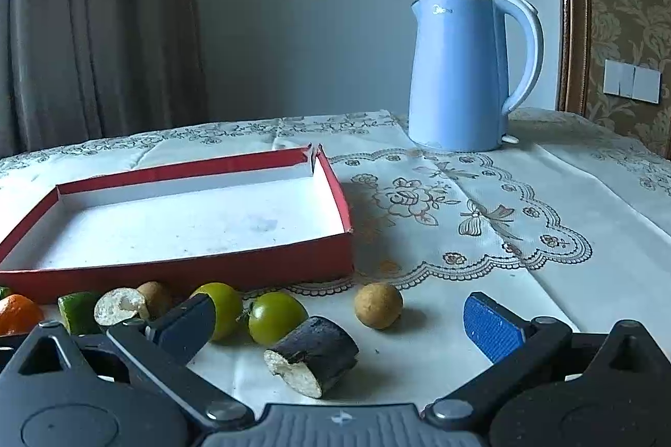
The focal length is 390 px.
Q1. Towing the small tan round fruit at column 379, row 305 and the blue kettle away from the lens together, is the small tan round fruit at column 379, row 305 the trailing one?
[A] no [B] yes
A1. [B]

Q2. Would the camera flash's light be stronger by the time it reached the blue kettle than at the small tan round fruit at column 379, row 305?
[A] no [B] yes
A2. [A]

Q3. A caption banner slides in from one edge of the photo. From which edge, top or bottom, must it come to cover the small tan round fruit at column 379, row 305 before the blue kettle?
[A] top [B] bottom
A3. [B]

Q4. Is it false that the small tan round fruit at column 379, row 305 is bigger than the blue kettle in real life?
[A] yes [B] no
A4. [A]

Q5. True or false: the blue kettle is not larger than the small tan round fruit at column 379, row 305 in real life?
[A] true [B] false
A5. [B]

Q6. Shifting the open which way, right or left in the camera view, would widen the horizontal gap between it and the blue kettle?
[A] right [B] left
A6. [B]

